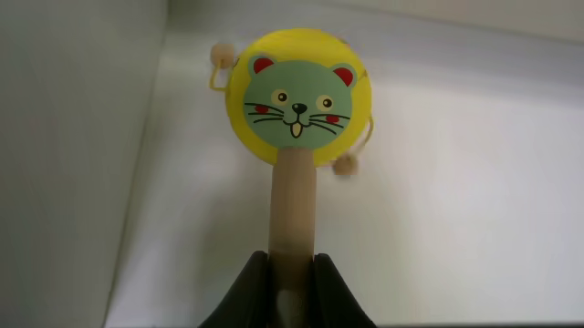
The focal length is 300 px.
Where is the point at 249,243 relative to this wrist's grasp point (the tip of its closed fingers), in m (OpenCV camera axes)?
(-0.020, 0.007, 0.048)

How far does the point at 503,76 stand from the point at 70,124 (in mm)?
269

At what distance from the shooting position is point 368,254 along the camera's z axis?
0.16 m

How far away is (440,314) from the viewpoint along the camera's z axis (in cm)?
15.2

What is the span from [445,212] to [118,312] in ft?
0.57

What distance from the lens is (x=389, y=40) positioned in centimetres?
21.3

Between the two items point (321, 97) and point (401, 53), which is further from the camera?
point (401, 53)

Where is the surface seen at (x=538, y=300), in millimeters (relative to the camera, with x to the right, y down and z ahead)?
(138, 74, 165)

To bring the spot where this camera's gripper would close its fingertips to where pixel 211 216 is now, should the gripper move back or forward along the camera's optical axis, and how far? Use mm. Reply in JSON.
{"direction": "forward", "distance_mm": 49}

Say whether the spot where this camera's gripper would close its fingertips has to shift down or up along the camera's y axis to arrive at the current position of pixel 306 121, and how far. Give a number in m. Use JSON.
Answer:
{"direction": "up", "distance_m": 0.046}

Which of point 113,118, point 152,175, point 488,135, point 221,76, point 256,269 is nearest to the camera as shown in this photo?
point 256,269

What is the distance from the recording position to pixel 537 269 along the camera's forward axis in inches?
6.77

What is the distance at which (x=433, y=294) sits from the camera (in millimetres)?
155

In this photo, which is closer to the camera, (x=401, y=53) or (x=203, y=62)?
(x=203, y=62)

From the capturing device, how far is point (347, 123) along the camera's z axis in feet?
0.34

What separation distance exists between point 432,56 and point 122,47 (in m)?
0.20

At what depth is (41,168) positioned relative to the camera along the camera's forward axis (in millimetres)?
83

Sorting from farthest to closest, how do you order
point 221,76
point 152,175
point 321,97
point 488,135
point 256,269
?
point 488,135, point 221,76, point 152,175, point 321,97, point 256,269

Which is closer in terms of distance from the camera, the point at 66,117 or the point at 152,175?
the point at 66,117

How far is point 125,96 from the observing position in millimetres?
134

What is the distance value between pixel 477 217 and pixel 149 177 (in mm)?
186

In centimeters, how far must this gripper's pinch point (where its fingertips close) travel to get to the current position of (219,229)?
5.9

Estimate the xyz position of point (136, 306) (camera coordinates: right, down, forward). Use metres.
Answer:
(-0.067, 0.061, 0.129)

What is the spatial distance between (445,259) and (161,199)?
0.505 ft

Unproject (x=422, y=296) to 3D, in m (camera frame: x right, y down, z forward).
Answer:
(0.068, 0.067, 0.153)

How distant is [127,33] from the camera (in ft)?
0.44

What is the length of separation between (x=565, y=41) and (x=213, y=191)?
0.31 m
